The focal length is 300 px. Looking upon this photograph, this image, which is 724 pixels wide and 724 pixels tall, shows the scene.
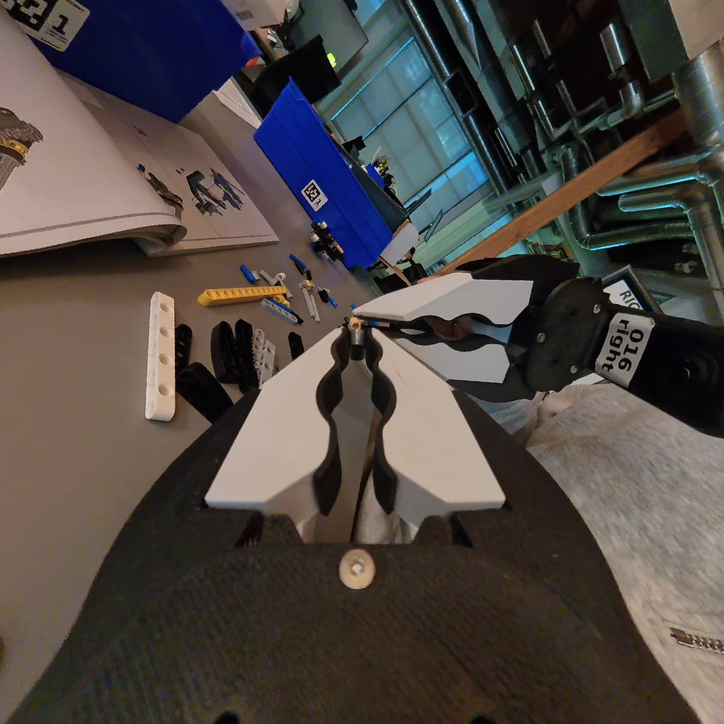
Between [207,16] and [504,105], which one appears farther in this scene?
[504,105]

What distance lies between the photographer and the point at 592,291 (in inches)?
7.10

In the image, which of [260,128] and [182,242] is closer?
[182,242]

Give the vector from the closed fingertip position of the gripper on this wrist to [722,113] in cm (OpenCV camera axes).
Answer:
(220.0, -150.2, 170.0)

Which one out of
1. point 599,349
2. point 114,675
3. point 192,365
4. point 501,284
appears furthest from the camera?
point 599,349

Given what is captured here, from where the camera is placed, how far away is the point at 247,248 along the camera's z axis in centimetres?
28.0

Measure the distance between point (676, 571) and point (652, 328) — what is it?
0.420ft

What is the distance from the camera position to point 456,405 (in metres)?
0.090

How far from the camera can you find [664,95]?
2.132 m

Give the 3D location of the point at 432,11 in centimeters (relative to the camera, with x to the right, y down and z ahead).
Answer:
(109.7, -543.2, 471.3)

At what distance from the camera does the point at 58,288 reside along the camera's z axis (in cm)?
12.3

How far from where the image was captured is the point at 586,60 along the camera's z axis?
3024mm

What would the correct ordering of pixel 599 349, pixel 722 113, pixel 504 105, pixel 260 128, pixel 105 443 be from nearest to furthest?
pixel 105 443
pixel 599 349
pixel 260 128
pixel 722 113
pixel 504 105

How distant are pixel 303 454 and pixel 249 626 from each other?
0.034m

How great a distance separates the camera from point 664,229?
269.2cm

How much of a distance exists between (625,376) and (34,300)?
0.280 metres

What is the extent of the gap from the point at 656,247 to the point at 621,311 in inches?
170.40

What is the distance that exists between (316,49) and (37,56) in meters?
2.499

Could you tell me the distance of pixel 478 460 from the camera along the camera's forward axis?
0.073 metres

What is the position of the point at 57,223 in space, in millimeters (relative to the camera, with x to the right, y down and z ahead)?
(-117, -53, 117)

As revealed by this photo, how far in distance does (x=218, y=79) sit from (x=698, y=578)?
18.59 inches

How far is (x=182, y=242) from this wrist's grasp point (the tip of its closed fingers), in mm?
141

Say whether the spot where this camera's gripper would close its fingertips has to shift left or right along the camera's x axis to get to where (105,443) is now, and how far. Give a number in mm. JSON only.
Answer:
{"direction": "left", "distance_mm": 91}

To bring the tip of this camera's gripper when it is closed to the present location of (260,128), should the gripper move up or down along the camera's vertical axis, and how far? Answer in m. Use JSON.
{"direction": "up", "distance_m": 0.369}

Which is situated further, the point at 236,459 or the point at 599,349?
the point at 599,349

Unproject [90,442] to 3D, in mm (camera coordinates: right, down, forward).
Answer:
(-94, 28, 105)

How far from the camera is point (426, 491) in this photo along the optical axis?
6.6 cm
